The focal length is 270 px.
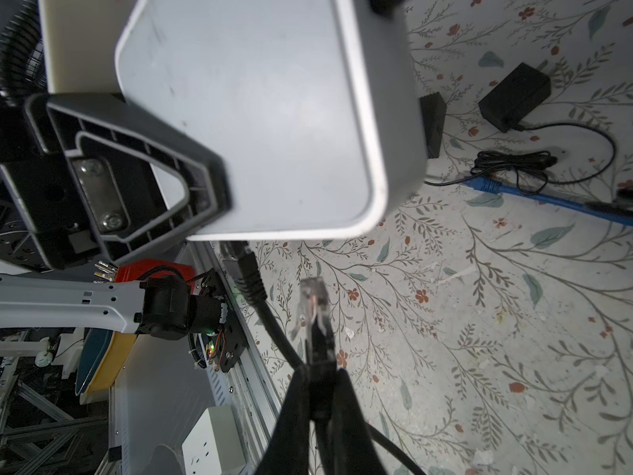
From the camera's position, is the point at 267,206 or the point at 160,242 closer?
the point at 267,206

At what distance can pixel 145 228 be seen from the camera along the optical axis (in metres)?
0.102

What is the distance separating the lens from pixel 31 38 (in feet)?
0.388

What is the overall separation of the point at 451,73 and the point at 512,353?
307mm

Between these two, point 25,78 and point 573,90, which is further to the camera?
point 573,90

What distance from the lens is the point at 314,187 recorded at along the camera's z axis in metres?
0.058

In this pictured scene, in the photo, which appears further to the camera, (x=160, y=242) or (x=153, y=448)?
(x=153, y=448)

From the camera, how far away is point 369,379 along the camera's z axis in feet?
0.991

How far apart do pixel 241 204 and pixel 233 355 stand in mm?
449

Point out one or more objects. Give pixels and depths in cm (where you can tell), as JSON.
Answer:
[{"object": "clear plug", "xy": [312, 296]}, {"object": "black power adapter", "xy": [515, 96], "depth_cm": 25.0}, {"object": "blue network cable", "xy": [572, 206]}]

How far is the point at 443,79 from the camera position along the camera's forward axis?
33.6cm

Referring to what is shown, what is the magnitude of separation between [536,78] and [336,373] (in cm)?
30.9

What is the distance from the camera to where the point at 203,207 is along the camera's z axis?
85mm

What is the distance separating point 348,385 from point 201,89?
0.090m

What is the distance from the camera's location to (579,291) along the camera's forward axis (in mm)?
206

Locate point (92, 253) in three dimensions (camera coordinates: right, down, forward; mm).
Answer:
(-107, 7, 129)

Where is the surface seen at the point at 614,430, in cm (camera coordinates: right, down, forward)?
(20.3, 12.2, 17.9)

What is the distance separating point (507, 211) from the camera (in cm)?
25.3
